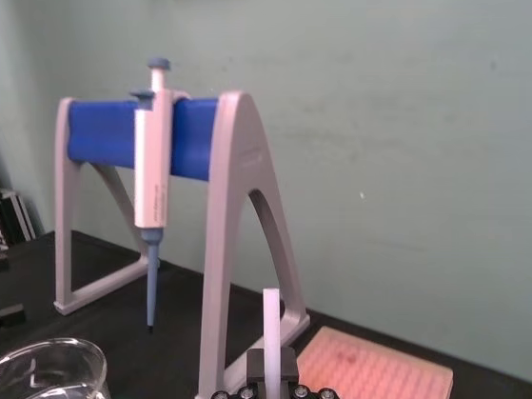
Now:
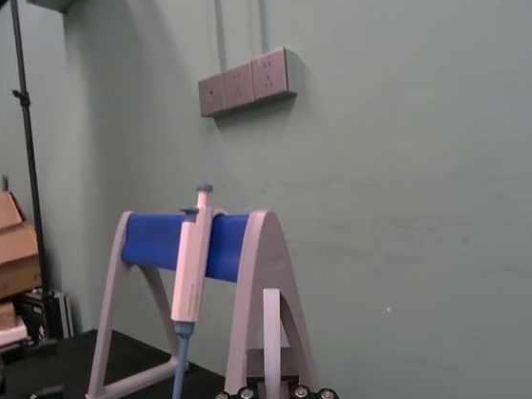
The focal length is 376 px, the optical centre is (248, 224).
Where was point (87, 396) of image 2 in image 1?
[55, 304]
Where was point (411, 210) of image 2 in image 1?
[393, 88]
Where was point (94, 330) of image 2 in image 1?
[52, 235]
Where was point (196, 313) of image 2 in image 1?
[164, 217]
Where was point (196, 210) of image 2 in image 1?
[151, 95]
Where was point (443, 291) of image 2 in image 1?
[418, 175]
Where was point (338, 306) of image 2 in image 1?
[309, 193]
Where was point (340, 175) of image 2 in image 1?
[314, 47]
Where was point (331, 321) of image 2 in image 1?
[302, 208]
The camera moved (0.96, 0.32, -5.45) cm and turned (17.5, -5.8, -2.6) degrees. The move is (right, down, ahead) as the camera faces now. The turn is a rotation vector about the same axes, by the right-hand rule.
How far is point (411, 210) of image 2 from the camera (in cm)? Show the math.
In image 1: (393, 88)
Lens distortion: small
With the camera's turn undone = (393, 88) rotated by (-17.5, 5.8, 2.6) degrees = (432, 213)
Shift in x = 432 - 411 = 21 px
Pixels from centre = 432 - 248 = 184 px
Depth = (focal length · move right - pixels from centre · move ahead) / shift = (376 · 0.96 - 184 · (-5.45)) / 21 = (360.96 - (-1002.8)) / 21 = 1363.76 / 21 = 64.9 cm
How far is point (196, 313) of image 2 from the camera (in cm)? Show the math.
In image 1: (164, 217)
Lens distortion: small
With the camera's turn undone = (164, 217) rotated by (-17.5, 5.8, 2.6) degrees = (199, 331)
Shift in y = 331 - 313 = 18 px
Pixels from centre = 331 - 224 = 107 px
Depth = (focal length · move down - pixels from centre · move ahead) / shift = (376 · 0.32 - 107 · (-5.45)) / 18 = (120.32 - (-583.15)) / 18 = 703.47 / 18 = 39.1 cm
